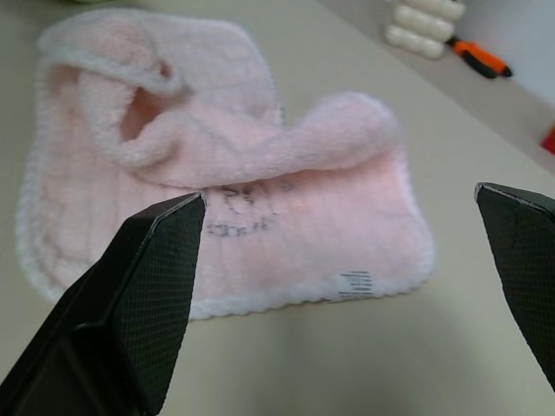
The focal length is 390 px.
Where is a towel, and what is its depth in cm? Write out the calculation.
Location: (218, 192)
Edges: (31, 148), (413, 195)
Span in the image = sqrt((413 - 31)^2 + (195 - 148)^2) = 385 px
Actual span: about 24.6 cm
Distance = focal length * actual span / span in the image = 390 * 24.6 / 385 = 24.9 cm
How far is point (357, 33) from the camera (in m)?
0.537
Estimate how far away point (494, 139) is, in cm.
41.3
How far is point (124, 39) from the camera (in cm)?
18.7
